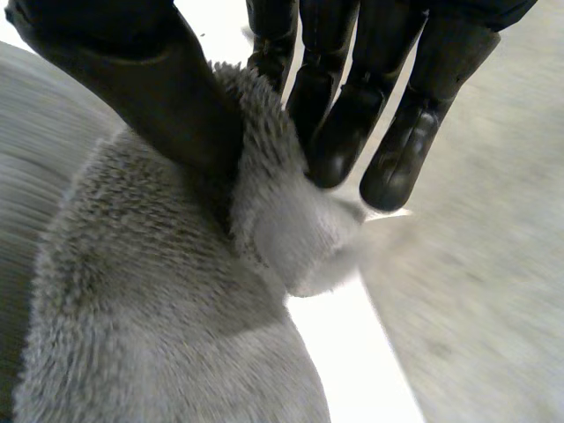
Between pixel <385, 119> and pixel <480, 409>, the one that lies farther from the camera is pixel <385, 119>.
The photo places pixel <480, 128> at a depth of 0.55 meters.
From where the picture was taken, pixel <485, 74> is about 0.56 meters away.
From the viewpoint of this photo, pixel <548, 84> is 0.52 meters away.
From the lens, pixel <383, 235> is about 0.61 meters away.
The vector from pixel <480, 128> to pixel <399, 226> has a length of 0.20 meters.
Pixel <399, 226> has a depth from the camera of 0.60 meters.
